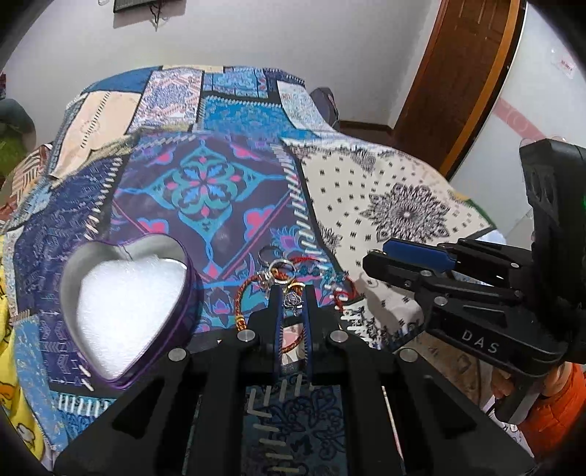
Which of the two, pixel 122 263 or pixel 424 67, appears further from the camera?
pixel 424 67

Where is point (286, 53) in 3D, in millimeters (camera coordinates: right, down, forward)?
(-48, -1170, 1090)

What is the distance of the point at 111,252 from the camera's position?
0.120 m

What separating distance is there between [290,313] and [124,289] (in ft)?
0.377

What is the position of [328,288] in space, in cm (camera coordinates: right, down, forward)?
(2.8, 4.2, 17.7)

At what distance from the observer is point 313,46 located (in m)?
1.098

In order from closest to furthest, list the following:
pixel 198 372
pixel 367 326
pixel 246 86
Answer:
pixel 198 372 < pixel 367 326 < pixel 246 86

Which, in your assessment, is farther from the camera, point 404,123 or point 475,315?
point 404,123

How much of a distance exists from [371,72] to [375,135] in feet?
2.061

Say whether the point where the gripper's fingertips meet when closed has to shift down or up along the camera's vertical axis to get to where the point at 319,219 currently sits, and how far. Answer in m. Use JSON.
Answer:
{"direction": "up", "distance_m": 0.052}

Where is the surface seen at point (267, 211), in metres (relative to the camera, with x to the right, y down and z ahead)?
(-0.025, -0.022, 0.207)

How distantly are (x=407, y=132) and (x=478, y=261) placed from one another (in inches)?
82.29

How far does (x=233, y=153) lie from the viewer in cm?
23.3

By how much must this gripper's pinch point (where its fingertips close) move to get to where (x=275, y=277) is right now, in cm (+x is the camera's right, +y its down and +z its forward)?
(-1.4, -0.3, 4.1)

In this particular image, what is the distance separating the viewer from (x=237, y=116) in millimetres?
478

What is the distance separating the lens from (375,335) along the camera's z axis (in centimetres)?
15.1

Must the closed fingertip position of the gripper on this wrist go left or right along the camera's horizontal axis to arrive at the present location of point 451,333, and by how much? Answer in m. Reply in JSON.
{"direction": "right", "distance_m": 0.068}

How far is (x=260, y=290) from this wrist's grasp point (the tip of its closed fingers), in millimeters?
42

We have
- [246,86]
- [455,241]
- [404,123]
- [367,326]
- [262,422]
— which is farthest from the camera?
[404,123]

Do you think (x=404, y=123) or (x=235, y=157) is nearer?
(x=235, y=157)

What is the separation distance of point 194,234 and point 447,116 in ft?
6.266

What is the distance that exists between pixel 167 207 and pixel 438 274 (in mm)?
215

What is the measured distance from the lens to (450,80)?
1111 millimetres

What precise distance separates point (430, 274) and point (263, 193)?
16.2 centimetres

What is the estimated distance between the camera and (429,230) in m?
0.209

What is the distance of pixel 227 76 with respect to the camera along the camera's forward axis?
0.527 metres

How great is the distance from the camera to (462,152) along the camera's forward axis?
0.857 meters
